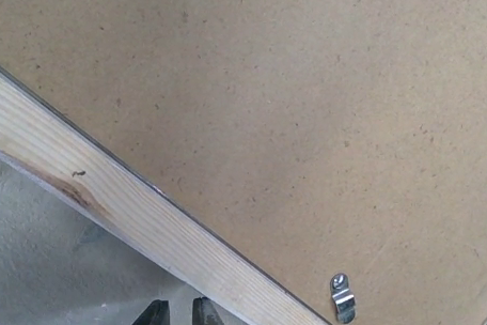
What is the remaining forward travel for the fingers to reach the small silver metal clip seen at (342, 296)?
roughly 21 millimetres
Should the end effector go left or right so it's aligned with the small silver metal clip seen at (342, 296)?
right
